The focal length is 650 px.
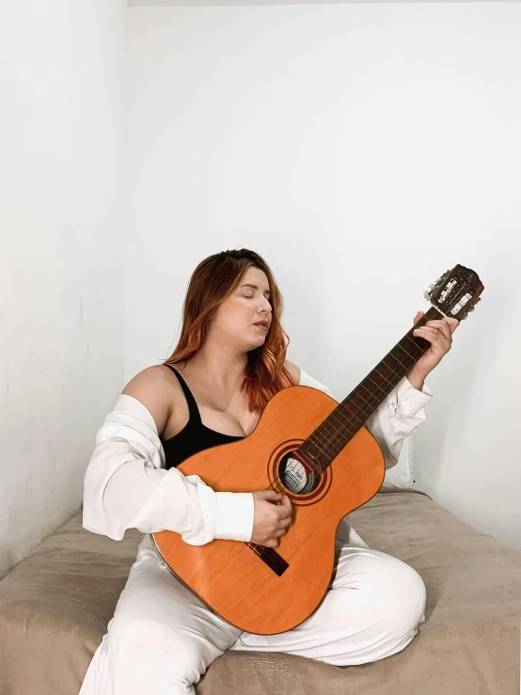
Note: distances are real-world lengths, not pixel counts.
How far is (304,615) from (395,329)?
1.90m

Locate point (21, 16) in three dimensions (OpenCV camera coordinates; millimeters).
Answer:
(-659, -912, 1794)

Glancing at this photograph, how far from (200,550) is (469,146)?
2.37 meters

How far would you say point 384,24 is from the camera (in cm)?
298

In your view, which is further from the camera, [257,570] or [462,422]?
[462,422]

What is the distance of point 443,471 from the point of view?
3.03 metres

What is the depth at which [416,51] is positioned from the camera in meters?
2.97

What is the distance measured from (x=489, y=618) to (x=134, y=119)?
2.56m

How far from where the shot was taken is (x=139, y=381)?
4.87ft

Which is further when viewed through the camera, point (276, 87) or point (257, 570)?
point (276, 87)

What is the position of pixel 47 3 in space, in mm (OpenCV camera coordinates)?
(-656, -1060, 2006)

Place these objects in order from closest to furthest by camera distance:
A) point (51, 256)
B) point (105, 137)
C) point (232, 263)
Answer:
point (232, 263) → point (51, 256) → point (105, 137)

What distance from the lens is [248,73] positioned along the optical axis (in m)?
3.01

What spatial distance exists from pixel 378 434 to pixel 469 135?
1.90 meters

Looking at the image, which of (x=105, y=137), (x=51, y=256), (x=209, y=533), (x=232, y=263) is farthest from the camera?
(x=105, y=137)

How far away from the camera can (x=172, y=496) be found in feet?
4.19

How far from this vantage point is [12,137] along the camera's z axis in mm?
1751

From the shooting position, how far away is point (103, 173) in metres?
2.66

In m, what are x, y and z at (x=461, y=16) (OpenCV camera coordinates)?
(0.91, -1.51, 2.96)

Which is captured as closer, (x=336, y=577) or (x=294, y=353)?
(x=336, y=577)

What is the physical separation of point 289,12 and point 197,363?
6.76ft

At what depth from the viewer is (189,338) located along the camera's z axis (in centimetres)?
170

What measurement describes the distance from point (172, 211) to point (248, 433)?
1.69m
